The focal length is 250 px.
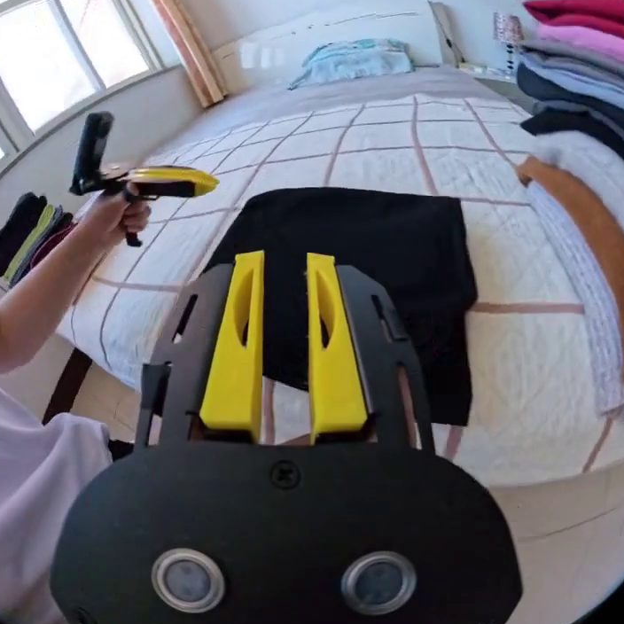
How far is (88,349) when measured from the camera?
1.555ft

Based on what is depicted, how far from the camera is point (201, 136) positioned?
1.108 metres

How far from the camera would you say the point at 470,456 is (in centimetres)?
21.7

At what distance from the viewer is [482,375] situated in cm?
23.0

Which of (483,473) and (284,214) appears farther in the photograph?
(284,214)

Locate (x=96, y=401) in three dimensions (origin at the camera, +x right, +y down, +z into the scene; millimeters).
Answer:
(-1348, 605, 1160)

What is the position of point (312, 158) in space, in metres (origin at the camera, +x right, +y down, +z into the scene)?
(0.007, -0.396, 0.570)

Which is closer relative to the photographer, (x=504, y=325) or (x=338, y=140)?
(x=504, y=325)

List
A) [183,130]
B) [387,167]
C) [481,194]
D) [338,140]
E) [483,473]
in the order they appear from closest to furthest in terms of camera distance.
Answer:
1. [483,473]
2. [481,194]
3. [387,167]
4. [338,140]
5. [183,130]

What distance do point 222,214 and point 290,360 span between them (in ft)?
1.280

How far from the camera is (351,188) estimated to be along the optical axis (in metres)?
0.408

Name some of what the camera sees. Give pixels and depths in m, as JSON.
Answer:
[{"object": "black short sleeve", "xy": [362, 254], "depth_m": 0.330}]

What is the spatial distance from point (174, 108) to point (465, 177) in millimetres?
2336

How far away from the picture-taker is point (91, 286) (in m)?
0.515

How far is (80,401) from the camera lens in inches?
46.66

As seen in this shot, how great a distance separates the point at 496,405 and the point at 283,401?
0.241 meters

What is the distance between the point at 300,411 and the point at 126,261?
571 mm

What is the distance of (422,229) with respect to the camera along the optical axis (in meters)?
0.315
